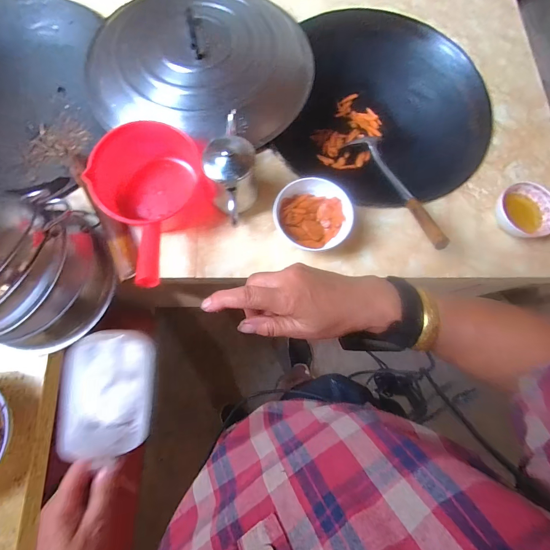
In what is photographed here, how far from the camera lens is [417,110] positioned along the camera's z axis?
819 millimetres

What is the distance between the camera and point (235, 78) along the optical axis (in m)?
0.627

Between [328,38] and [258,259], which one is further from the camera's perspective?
[328,38]

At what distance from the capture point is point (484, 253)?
24.82 inches

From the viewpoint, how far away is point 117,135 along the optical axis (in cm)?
51.4

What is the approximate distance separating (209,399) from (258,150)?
1051 mm

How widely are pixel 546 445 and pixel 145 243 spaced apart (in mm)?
508

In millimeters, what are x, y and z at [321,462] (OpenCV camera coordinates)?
(36, 146, 253)

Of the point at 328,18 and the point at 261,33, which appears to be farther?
the point at 328,18

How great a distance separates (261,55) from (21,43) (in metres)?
0.650

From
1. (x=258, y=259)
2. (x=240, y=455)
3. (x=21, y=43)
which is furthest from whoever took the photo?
(x=21, y=43)

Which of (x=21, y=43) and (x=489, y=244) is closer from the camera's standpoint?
(x=489, y=244)

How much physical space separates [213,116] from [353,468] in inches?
24.86

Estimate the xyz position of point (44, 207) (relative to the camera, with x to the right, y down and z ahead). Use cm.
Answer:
(-44.7, -13.2, 58.2)

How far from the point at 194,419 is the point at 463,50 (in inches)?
58.04

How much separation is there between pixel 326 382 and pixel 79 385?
0.335 meters

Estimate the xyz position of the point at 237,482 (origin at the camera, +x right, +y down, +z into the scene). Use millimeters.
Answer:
(-37, 197, 306)

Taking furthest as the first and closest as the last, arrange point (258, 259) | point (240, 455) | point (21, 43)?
1. point (21, 43)
2. point (258, 259)
3. point (240, 455)

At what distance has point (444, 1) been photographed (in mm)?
770

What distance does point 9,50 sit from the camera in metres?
0.753

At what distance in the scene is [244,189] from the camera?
1.814ft

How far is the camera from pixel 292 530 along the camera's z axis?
0.227 meters

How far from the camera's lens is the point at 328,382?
1.623 feet
